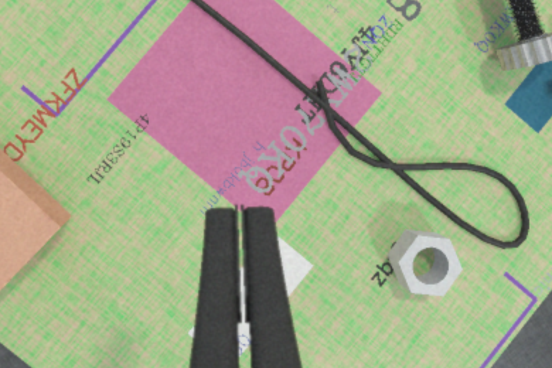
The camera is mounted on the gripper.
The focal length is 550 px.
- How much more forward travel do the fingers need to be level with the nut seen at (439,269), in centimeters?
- Still 10.7 cm.
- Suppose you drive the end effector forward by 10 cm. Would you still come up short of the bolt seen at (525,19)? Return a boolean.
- true
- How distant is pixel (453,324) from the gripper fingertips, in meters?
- 0.260 m from the fingertips.
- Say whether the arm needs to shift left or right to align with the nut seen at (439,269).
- Right, no doubt.
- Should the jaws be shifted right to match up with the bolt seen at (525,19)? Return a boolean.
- true
